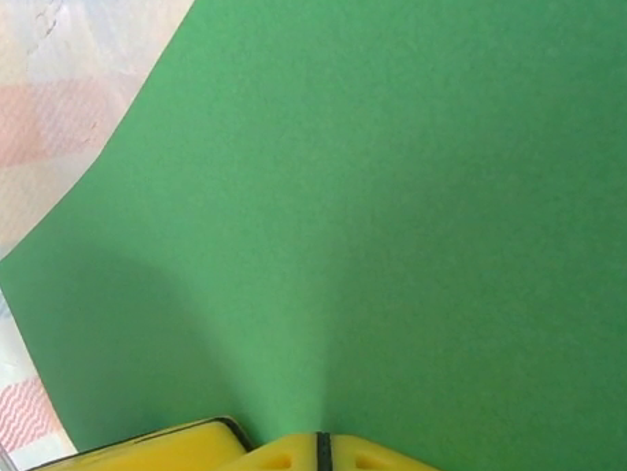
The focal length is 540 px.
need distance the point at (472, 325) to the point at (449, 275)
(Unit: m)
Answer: Around 0.006 metres
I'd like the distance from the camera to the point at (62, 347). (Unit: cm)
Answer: Around 20.9 centimetres
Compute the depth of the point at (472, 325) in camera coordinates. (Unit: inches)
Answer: Around 2.5 inches
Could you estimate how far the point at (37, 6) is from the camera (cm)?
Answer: Around 13.3 centimetres
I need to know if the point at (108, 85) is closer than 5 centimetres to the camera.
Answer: No
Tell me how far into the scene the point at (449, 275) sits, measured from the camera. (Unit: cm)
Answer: Around 6.3 centimetres
